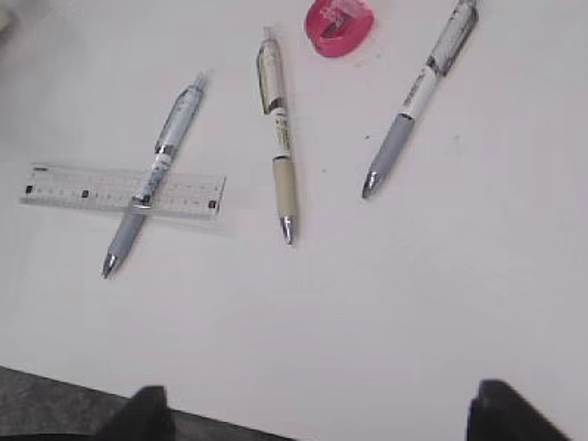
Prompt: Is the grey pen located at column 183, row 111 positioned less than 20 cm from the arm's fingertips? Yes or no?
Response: no

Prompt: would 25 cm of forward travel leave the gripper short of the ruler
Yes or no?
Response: yes

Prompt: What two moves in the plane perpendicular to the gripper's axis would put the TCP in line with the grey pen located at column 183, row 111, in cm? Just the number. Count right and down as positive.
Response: -8.1, 4.0

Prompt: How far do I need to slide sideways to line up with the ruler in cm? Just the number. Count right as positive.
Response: -17.5

